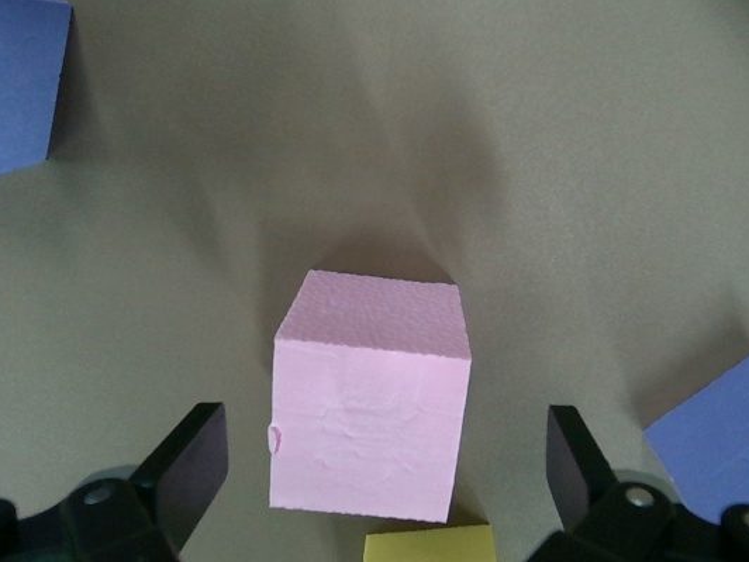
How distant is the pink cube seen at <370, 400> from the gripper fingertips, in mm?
13 mm
